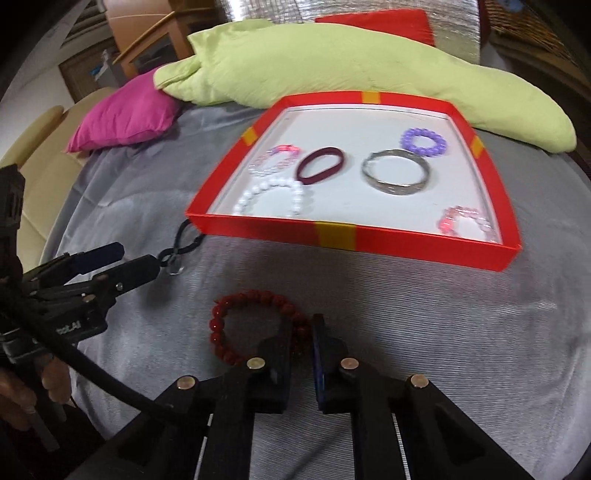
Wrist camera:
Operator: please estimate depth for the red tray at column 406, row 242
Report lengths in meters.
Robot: 0.127
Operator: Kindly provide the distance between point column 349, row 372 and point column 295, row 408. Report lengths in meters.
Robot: 0.061
